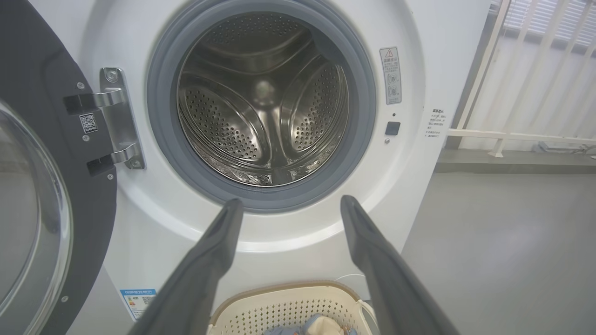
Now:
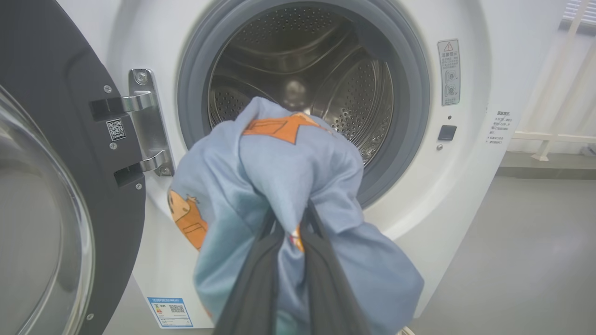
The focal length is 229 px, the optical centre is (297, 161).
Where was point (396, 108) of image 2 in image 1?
[348, 106]
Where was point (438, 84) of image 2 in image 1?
[382, 86]
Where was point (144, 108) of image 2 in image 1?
[114, 103]
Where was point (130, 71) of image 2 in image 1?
[101, 70]
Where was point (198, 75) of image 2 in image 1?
[166, 74]
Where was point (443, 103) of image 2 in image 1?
[387, 102]
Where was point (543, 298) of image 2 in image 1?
[492, 278]
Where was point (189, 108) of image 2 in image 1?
[158, 104]
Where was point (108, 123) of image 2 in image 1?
[81, 116]
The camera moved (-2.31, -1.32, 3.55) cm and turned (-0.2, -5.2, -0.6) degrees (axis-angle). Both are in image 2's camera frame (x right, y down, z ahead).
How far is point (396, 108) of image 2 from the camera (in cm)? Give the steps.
Match in image 1: (348, 106)
Lens distortion: small
With the camera's turn undone = (348, 106) rotated by (0.2, 5.2, 0.6) degrees = (371, 104)
Shift in x = 371 - 396 = -25 px
Pixels from centre = 371 - 297 = 74 px
Depth = (focal length × move right - pixels from centre × move ahead) / shift = (229 × (-2.31) - 74 × 3.55) / (-25) = (-528.99 - 262.7) / (-25) = -791.69 / (-25) = 31.7 cm
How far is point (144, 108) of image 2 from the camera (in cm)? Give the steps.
Match in image 1: (114, 103)
Lens distortion: small
With the camera's turn undone = (114, 103) rotated by (0.2, 5.2, 0.6) degrees = (146, 104)
Shift in y = 104 - 108 = -4 px, too small to triangulate
Estimated depth ≈ 25.4 cm
